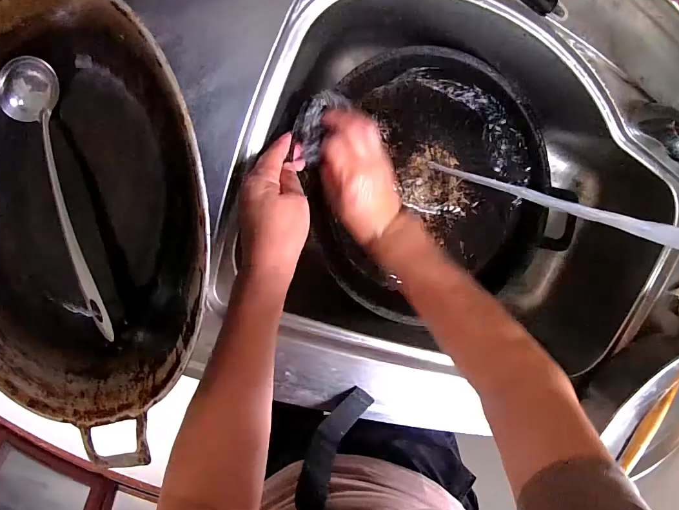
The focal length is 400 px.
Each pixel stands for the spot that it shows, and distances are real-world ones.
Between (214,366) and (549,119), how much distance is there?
1.831ft

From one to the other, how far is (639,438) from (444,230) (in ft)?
1.43

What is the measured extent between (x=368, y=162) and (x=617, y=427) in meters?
0.48

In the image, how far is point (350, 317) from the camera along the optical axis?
0.69 meters

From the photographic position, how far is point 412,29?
0.45 m

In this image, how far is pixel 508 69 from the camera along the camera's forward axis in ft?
1.51

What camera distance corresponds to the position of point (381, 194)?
409 mm

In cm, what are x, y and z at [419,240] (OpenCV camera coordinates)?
(8.2, -1.5, 40.5)

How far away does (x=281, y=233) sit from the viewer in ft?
1.08

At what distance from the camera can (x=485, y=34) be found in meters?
0.44

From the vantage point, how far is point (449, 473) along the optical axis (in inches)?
18.30

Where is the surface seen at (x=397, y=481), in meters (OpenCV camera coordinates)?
(0.060, 0.265, 0.408)

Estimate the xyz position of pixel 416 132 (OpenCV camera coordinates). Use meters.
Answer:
(0.098, -0.165, 0.507)

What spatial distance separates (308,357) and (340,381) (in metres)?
0.05

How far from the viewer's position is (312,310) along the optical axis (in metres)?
0.69

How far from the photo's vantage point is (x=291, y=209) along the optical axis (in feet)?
1.10
